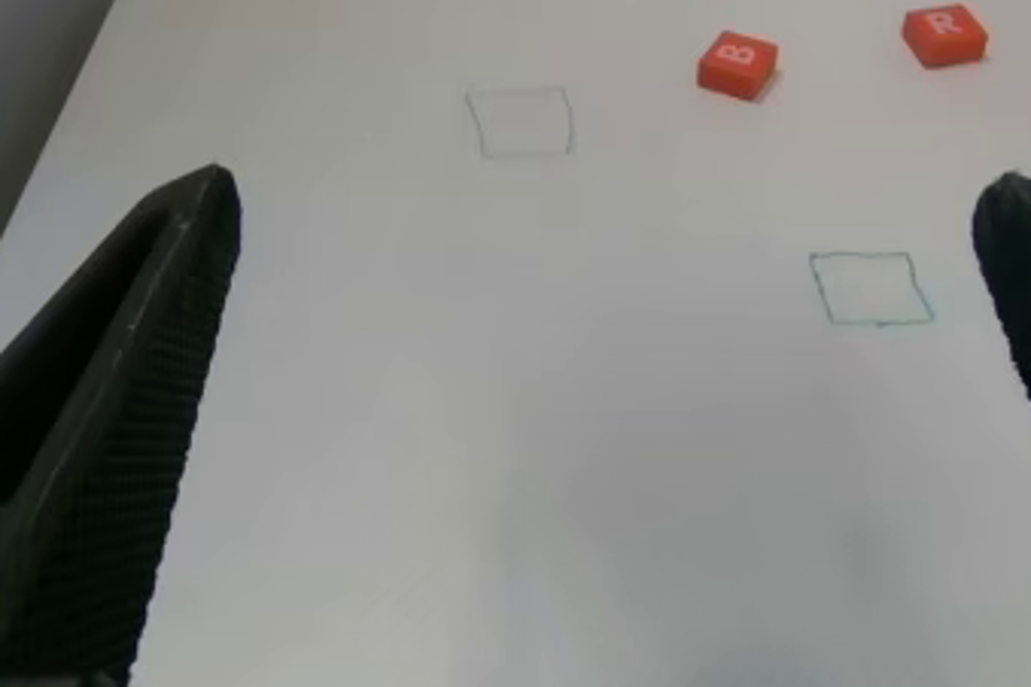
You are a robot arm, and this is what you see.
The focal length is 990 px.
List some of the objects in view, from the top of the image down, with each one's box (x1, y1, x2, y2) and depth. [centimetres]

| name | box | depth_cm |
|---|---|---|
| red letter block | [903, 3, 988, 67] | 47.8 |
| red letter block | [696, 30, 779, 100] | 47.4 |

